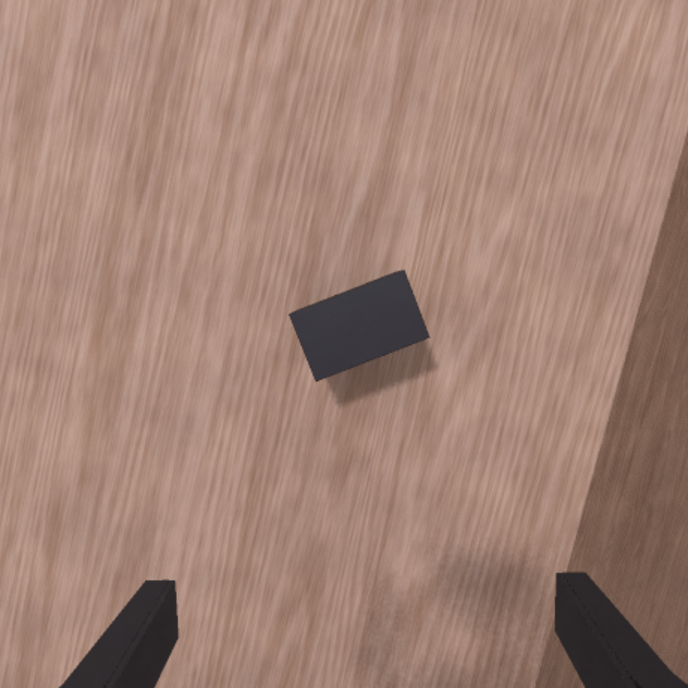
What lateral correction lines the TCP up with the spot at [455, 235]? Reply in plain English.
Lining my fingers up with the spot at [455, 235] takes a sideways move of 6 cm right.
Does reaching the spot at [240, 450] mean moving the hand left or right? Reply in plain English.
To line up with the spot at [240, 450], the gripper must shift left.
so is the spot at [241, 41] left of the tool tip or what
yes
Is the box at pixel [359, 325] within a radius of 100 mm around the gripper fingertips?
no
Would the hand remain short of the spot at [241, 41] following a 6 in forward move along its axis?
yes
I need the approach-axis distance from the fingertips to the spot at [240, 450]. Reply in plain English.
Only counting the approach direction, the spot at [240, 450] is forward of the fingertip plane by 28 cm.
